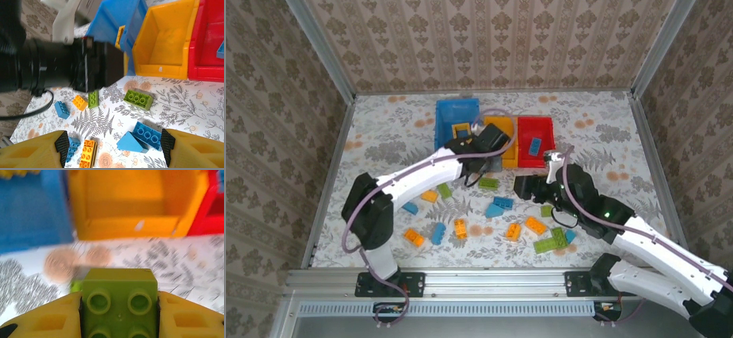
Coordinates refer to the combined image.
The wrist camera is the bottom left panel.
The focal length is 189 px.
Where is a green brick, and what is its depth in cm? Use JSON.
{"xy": [118, 298], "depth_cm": 7.6}
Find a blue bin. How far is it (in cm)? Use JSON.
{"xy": [51, 189], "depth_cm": 12.1}
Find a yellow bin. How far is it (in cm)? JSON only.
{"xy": [123, 225], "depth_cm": 19.1}
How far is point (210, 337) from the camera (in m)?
0.057
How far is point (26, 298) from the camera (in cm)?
20.9
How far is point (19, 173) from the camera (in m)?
0.213
